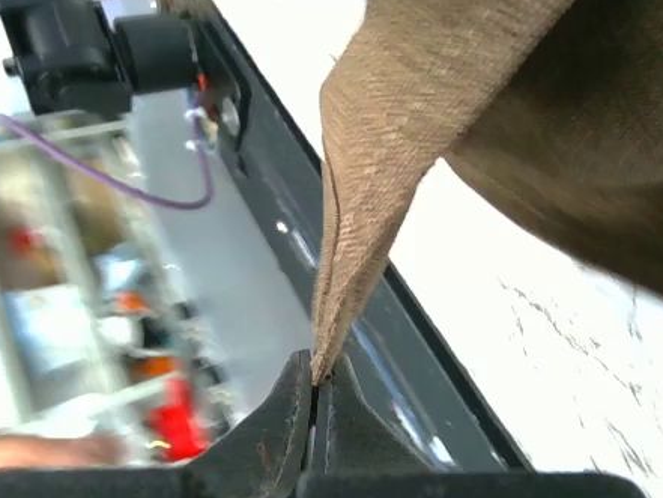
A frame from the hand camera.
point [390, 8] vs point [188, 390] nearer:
point [390, 8]
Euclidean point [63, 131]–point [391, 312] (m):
2.44
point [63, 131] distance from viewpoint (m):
2.46
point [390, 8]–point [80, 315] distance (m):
2.30
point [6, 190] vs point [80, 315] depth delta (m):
0.35
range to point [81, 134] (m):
2.46
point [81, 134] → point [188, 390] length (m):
1.76
